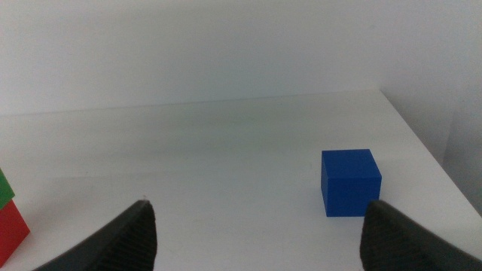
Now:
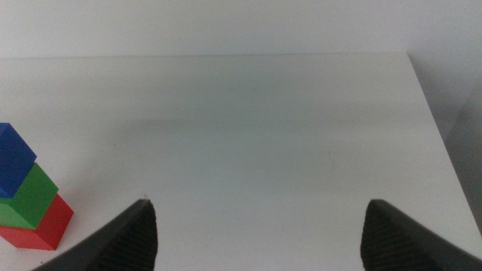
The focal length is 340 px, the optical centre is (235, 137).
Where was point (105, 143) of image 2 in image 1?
[77, 172]
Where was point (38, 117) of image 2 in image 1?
[12, 156]
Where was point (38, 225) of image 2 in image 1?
out of view
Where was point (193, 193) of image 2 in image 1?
[166, 207]
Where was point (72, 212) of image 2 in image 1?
[29, 231]
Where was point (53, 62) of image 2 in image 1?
[39, 116]
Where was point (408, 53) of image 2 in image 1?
[381, 90]
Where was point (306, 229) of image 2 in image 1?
[292, 231]
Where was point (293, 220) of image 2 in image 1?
[276, 224]
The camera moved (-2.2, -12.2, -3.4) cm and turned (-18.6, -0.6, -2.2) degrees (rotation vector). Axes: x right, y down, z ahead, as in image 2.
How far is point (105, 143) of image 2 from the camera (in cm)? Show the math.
In image 1: (77, 172)
Lens distortion: small
Without the rotation = (77, 172) rotated by (18.6, 0.6, 2.2) degrees = (79, 54)
Parallax in y = 54 - 143 = -89 px
Pixels from centre = 54 - 137 = -83 px
Depth = (focal length * move down - pixels from centre * move ahead) / parallax = (340 * (-12.2) - (-83) * (-3.4)) / (-89) = (-4148 - 282.2) / (-89) = -4430.2 / (-89) = 49.8 cm
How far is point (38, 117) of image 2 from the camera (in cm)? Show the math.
In image 1: (12, 156)
Lens distortion: small
Without the rotation = (12, 156) rotated by (18.6, 0.6, 2.2) degrees = (10, 35)
Parallax in y = 35 - 117 = -82 px
Pixels from centre = 35 - 137 = -102 px
Depth = (focal length * move down - pixels from centre * move ahead) / parallax = (340 * (-12.2) - (-102) * (-3.4)) / (-82) = (-4148 - 346.8) / (-82) = -4494.8 / (-82) = 54.8 cm
